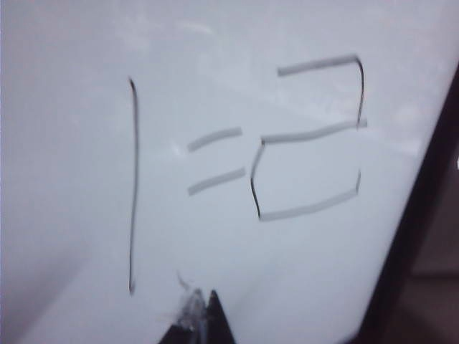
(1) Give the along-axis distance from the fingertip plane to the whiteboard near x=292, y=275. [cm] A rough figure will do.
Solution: About 14 centimetres along the axis.
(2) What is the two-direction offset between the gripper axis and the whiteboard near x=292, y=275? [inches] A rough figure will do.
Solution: You'd move 2 inches right and 5 inches down.
